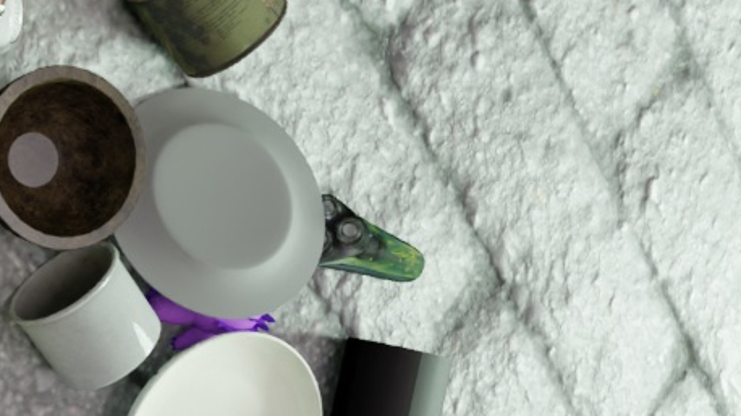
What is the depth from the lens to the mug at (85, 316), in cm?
102.5
